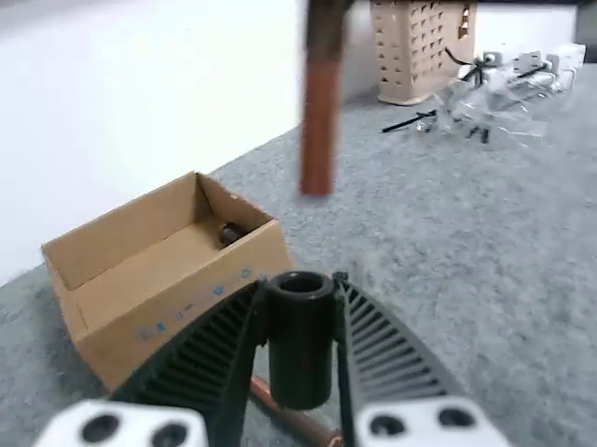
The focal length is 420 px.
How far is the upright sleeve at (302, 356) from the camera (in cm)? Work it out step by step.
Actual size ≈ 4.1 cm
Endpoints: (302, 271), (302, 410)
Apparent size = 410 − 271 = 139 px
Distance from the camera = focal length × actual size / apparent size = 420 × 4.1 / 139 = 12.4 cm
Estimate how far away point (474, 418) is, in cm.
7.5
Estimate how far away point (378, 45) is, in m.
0.557
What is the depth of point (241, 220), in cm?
37.5
